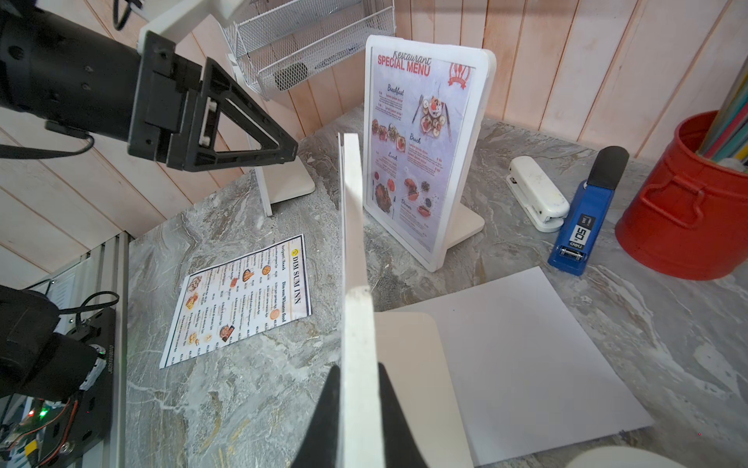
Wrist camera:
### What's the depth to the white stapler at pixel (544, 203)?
It's about 31.3cm away.

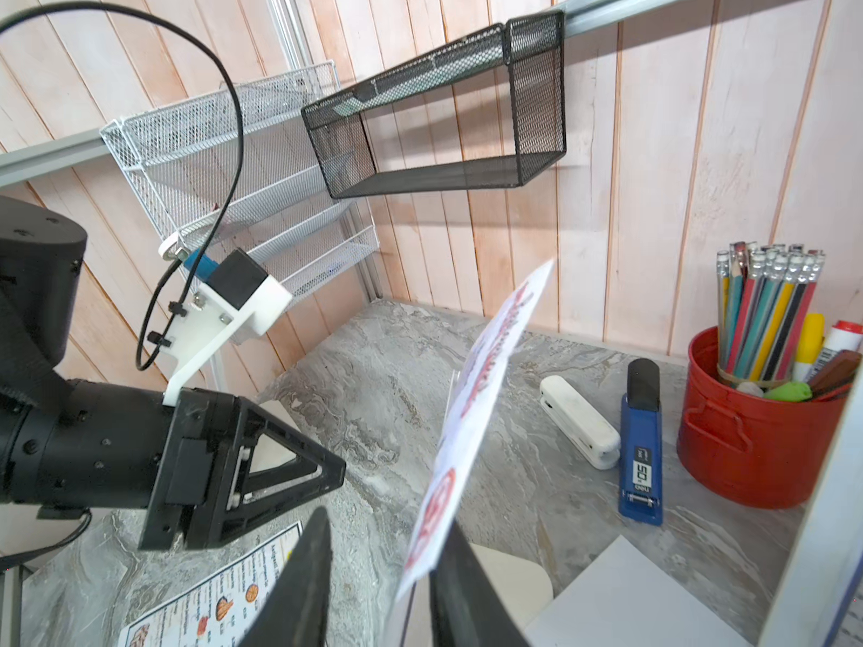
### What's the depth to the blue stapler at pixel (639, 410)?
It's about 36.1cm away.

